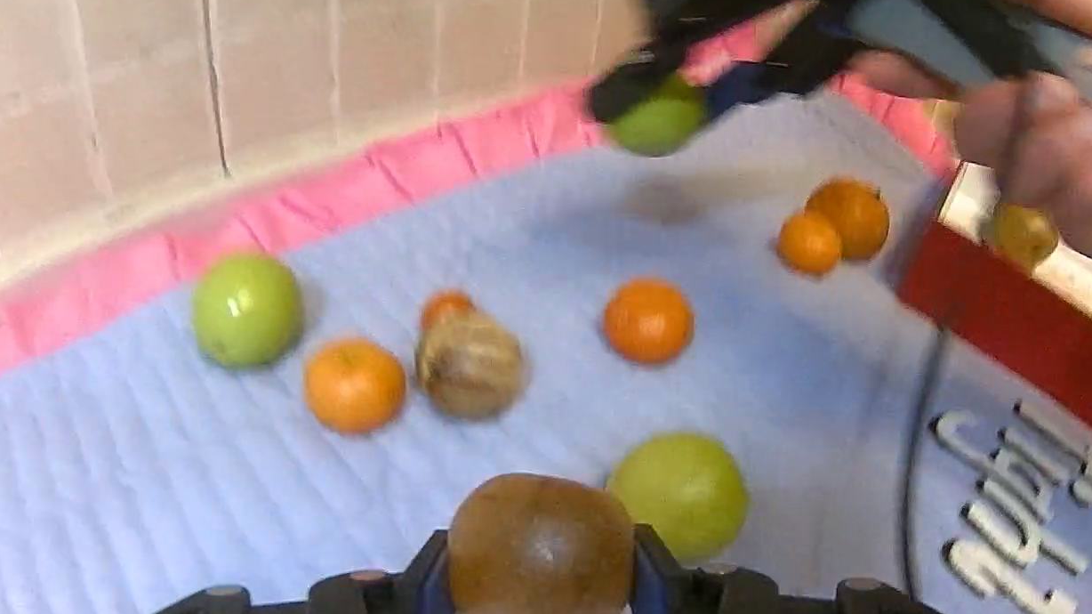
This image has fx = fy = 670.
Prompt: Would cropping away the right half of this picture keep the part of the pink cloth seen at (362, 189) in view?
Response: yes

Prompt: If a sensor reports each object's distance from the lens in meters, which reading would be lower, the brown round fruit seen at (540, 554) or the yellowish fruit seen at (1024, 234)?
Response: the brown round fruit

Prompt: Suppose the brownish pale fruit seen at (470, 363) and the brown round fruit seen at (540, 554) traded spots. Would the brownish pale fruit seen at (470, 363) then be nearer the camera than the brown round fruit seen at (540, 554)?
Response: yes

Prompt: Should I tell a person facing the camera to turn to their left from the brown round fruit seen at (540, 554) to find the yellowish fruit seen at (1024, 234)?
Response: yes

Prompt: If the left and right halves of the photo were swapped, would the part of the red-sided box seen at (1073, 367) end up in the left half?
Response: yes

